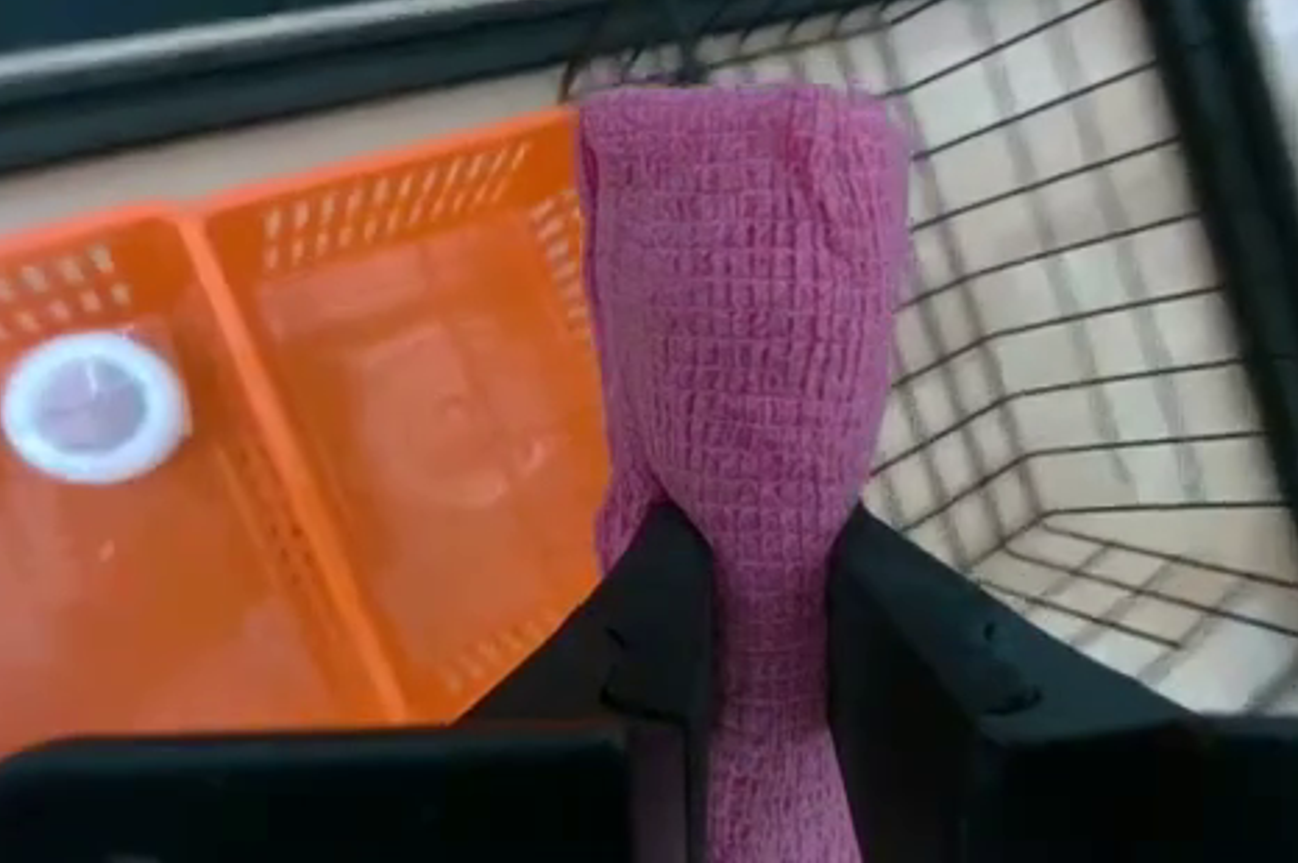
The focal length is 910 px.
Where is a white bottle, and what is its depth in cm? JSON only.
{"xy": [96, 416], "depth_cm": 21.0}
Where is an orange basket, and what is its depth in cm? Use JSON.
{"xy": [313, 583], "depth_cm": 23.9}
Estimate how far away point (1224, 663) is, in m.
0.458
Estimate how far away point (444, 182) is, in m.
0.254
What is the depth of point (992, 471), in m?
0.393
